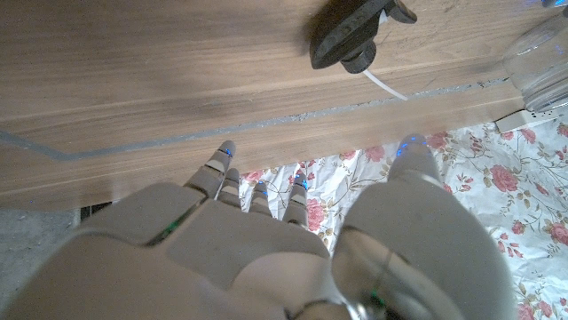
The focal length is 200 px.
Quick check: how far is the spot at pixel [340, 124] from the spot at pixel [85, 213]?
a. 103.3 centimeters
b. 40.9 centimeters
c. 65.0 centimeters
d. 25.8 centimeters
c
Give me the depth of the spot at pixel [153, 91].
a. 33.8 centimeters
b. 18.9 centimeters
b
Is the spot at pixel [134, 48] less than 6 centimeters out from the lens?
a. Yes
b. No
b
